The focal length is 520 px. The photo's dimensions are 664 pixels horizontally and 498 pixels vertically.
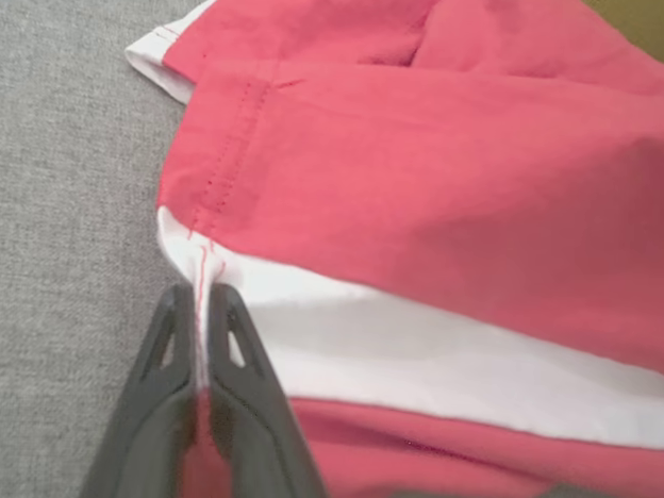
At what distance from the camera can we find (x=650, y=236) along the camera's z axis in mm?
167

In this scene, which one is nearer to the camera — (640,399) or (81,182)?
(81,182)

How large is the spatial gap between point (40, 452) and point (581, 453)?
0.470ft

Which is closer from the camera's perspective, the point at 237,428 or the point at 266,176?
the point at 237,428

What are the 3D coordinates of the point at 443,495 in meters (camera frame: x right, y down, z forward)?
(0.030, 0.068, 0.152)

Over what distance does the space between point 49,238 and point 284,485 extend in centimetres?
9.0

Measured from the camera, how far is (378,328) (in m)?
0.14

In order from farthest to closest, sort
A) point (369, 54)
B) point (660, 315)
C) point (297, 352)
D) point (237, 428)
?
point (369, 54) → point (660, 315) → point (297, 352) → point (237, 428)

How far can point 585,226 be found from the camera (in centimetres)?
15.9

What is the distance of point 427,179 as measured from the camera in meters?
0.15

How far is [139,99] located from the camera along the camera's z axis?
0.16 meters

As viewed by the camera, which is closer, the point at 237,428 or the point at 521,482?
the point at 237,428

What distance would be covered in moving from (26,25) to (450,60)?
0.15m

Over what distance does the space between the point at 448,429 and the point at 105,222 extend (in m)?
0.10

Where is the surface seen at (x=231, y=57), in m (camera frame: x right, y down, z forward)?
(-0.033, -0.063, 0.170)

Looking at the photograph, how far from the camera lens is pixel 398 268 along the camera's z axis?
0.463ft

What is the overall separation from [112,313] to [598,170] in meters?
0.13

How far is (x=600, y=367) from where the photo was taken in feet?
0.58

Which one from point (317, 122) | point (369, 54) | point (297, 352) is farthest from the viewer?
point (369, 54)

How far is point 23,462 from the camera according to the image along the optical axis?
9.7 centimetres

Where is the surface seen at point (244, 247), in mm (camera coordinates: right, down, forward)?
(-21, 0, 127)

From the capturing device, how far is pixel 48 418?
0.336 feet

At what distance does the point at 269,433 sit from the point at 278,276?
5.9 centimetres
